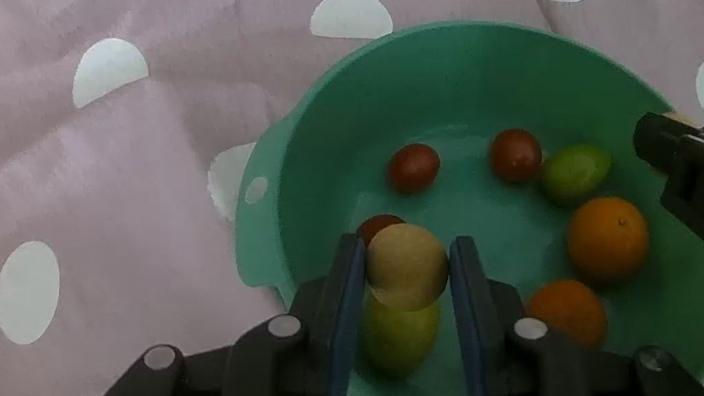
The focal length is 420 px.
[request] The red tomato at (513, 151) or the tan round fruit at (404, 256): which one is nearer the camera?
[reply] the tan round fruit
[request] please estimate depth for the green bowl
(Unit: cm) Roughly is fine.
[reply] ~23 centimeters
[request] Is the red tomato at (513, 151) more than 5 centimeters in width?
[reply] no
